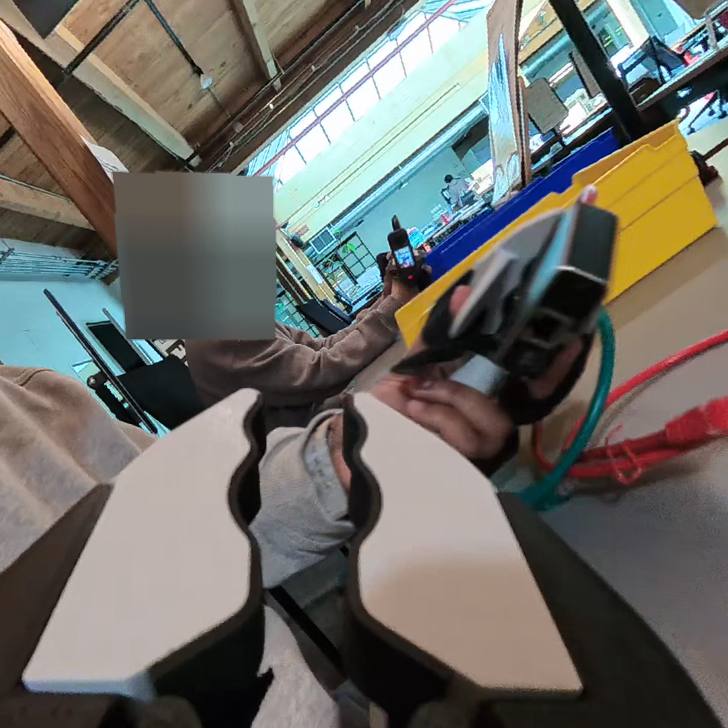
which one closer to camera, the grey table at pixel (703, 652) or the brown sleeve at pixel (290, 362)? grey table
Looking at this photo, what's the depth of the spot at pixel (633, 382) in centimeters? No need to be exact. Just the number. 37
I'd like the distance from the camera to the spot at pixel (516, 83). In centimeters, please. No need to be exact. Just the number. 119
For this image, determine the depth of the spot at pixel (704, 116). In centimeters, please. No need to be exact. Just the number. 559
Please compute the straight-line distance between the grey table at pixel (703, 652) and the brown sleeve at pixel (290, 362). In centimeters, please. No need to be exact. Just the number. 108
